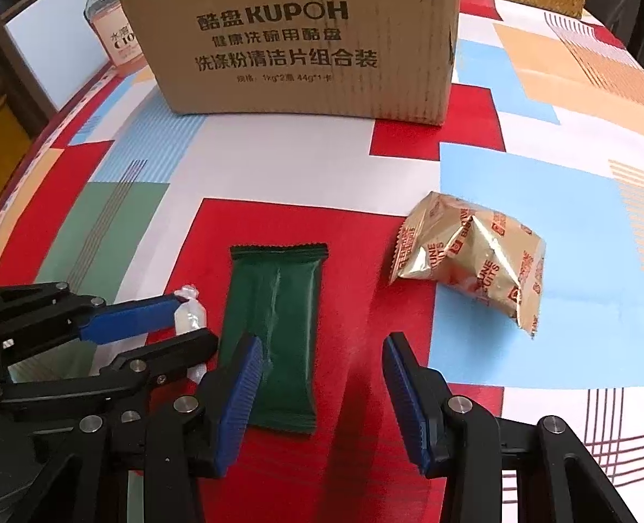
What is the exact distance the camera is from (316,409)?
14.0 cm

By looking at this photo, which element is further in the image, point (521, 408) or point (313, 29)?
point (313, 29)

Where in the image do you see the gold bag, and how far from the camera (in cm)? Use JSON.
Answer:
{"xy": [475, 263], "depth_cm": 12.6}

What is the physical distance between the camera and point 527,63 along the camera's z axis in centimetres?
25.2

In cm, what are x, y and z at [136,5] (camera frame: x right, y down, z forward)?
(-13.2, -18.0, 15.6)

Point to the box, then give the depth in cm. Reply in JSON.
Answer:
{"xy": [296, 35], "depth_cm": 17.1}

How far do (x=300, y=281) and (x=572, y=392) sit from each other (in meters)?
0.151

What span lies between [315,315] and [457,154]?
141 millimetres

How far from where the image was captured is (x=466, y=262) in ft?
0.423

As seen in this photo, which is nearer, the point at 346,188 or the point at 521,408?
the point at 521,408

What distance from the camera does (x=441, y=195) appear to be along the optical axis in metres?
0.163

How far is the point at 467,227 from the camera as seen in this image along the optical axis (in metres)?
0.130

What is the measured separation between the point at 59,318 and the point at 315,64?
20.7cm

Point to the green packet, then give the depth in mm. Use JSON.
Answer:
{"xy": [277, 328], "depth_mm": 151}

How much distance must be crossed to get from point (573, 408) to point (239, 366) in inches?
6.15

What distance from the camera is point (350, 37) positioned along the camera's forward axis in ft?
0.540

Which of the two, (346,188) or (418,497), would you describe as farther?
(346,188)

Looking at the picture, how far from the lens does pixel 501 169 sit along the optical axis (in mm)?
191

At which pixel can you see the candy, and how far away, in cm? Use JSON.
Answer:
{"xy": [188, 314], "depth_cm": 16.1}

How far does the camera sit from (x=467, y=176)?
191mm

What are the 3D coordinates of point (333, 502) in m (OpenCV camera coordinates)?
(0.005, 0.106, 0.119)
